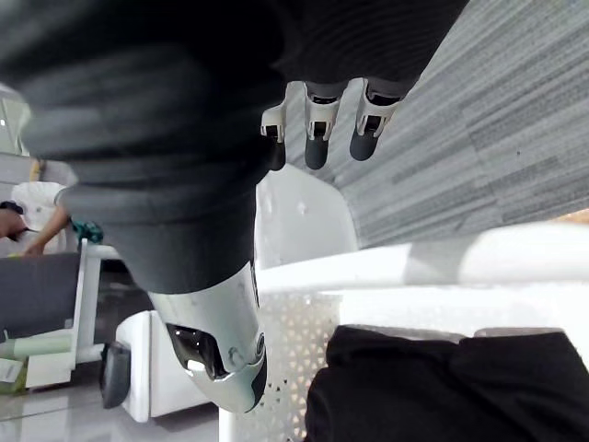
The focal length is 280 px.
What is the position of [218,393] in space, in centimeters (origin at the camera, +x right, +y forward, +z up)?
(-2.2, 9.0, -5.3)

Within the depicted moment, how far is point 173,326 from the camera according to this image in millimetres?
75

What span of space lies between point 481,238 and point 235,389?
134 mm

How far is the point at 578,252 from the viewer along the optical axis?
0.101m

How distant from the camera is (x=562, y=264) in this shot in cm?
10.6

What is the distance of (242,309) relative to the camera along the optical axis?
8.3cm

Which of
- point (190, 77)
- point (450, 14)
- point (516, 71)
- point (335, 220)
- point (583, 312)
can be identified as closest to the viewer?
point (190, 77)

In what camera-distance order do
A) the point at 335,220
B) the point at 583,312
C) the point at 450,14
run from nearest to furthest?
1. the point at 450,14
2. the point at 583,312
3. the point at 335,220

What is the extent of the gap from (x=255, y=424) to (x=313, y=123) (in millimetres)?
253

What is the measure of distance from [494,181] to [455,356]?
521 mm

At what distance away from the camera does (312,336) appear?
0.329 metres

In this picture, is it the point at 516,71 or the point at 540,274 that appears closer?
the point at 540,274

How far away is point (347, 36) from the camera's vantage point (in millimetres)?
62

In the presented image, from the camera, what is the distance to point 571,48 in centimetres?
48.2

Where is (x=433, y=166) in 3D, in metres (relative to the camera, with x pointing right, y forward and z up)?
(0.358, 0.677, 0.159)

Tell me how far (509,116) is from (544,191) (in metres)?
0.171

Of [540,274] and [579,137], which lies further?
[579,137]

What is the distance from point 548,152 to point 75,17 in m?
0.698

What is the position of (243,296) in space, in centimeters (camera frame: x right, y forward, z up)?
(-1.3, 8.0, -1.9)

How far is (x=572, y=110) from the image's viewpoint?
477 millimetres

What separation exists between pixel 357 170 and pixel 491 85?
1.237 feet

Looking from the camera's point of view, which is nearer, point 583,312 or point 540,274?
point 540,274

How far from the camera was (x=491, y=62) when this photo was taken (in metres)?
0.590
